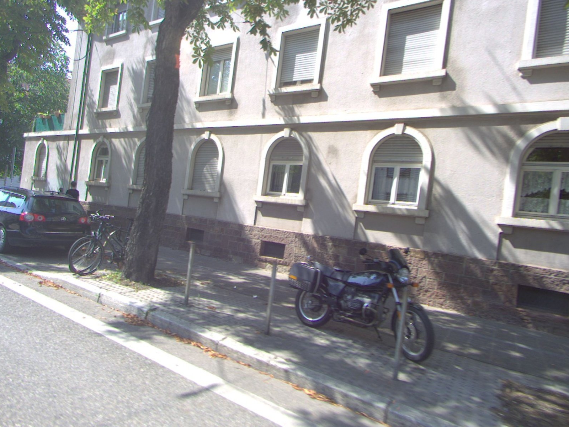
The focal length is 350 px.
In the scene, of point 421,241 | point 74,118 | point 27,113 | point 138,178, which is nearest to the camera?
point 421,241

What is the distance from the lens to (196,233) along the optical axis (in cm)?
1164

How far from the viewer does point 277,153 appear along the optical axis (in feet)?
33.2

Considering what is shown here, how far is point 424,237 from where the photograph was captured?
779cm

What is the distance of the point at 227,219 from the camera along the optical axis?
10724 mm

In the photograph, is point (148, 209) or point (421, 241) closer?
point (148, 209)

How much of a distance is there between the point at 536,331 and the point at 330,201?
4.89 m

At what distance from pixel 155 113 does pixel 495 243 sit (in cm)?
693

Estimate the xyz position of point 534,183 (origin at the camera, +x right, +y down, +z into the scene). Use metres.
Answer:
(4.92, -0.58, 7.06)

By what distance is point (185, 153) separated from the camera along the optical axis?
11.9 meters

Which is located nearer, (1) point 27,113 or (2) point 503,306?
(2) point 503,306

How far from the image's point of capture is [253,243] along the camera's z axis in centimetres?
1008

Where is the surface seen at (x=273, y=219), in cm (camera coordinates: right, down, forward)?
(-32, 15, 991)

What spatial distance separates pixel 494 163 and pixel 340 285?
4592mm

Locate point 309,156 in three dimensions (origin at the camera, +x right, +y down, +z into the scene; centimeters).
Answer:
(66, -145, 939)

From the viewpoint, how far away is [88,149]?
15.2 metres

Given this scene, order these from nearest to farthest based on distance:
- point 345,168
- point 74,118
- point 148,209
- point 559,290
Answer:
point 148,209 < point 559,290 < point 345,168 < point 74,118

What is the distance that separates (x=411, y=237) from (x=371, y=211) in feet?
3.59

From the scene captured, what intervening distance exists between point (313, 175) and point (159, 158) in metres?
4.34

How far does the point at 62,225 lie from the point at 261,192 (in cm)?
506

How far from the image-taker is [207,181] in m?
11.5

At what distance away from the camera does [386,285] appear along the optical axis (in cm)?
457

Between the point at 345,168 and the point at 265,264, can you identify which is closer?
the point at 345,168
